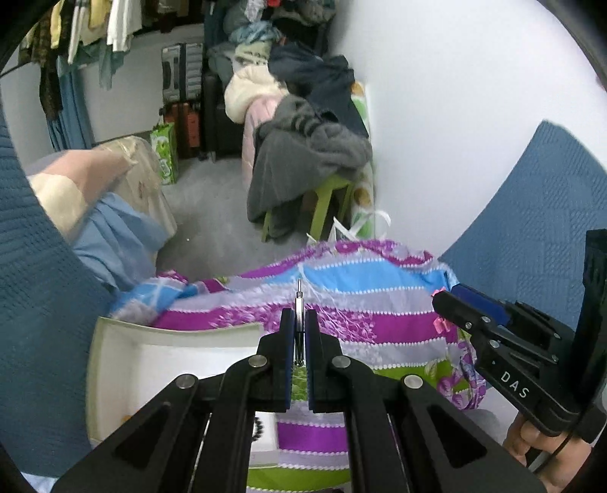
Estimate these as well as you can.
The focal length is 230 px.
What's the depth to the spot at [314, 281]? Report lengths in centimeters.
It's about 45.2 centimeters away.
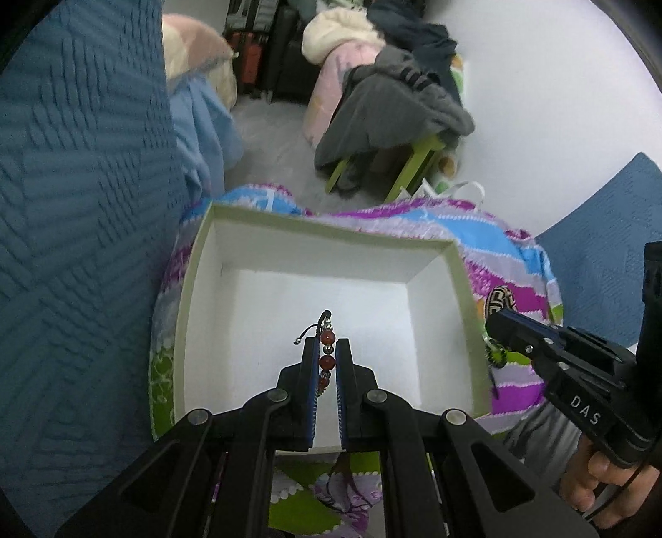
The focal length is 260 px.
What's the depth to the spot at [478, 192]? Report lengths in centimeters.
It's about 63.7 centimeters away.
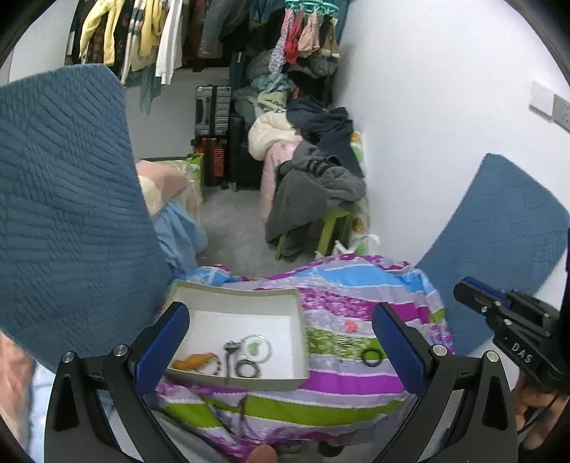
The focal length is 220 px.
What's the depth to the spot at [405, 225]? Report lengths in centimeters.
It's about 78.0 centimeters away.
